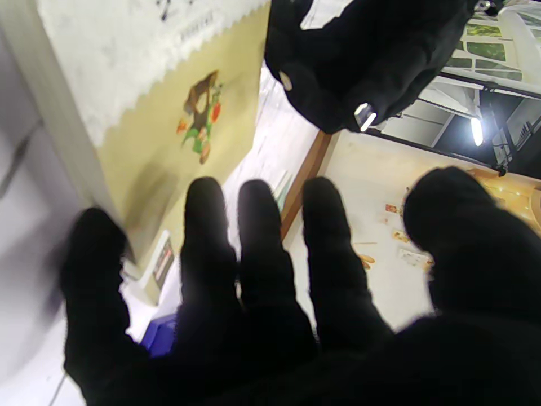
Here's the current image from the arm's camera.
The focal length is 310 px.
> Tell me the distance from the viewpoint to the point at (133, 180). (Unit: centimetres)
About 11.3 cm
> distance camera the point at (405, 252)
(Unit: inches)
About 28.0 in
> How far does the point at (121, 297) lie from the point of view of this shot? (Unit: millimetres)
About 99 mm
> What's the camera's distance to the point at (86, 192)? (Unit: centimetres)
About 10.2 cm
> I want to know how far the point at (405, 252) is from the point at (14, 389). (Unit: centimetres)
About 72.2 cm
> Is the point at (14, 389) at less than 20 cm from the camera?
Yes
